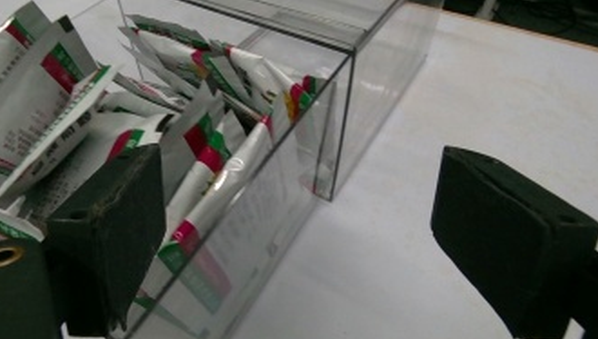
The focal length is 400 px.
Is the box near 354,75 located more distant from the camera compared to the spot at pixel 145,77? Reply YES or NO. NO
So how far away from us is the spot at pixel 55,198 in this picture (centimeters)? around 15.7 cm
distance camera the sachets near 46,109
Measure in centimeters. around 18.0 cm
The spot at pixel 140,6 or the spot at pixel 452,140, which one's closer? the spot at pixel 140,6
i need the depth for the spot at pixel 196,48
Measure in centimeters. around 20.5 cm
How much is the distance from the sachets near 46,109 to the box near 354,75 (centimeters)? around 14.8 cm
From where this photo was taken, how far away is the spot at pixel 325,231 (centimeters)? around 23.8 cm
